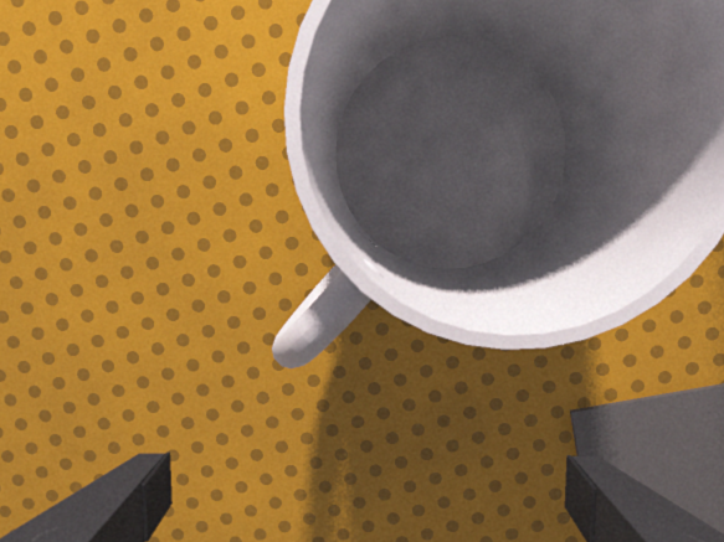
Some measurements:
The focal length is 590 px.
> Need depth of the tile located at (674, 450) from the camera.
9.2 inches
> How far off is the surface at (203, 524) from whoever took this picture?
9.7 inches
> Checking: how far is the mug located at (514, 146) from my camera right now?
8.6 inches
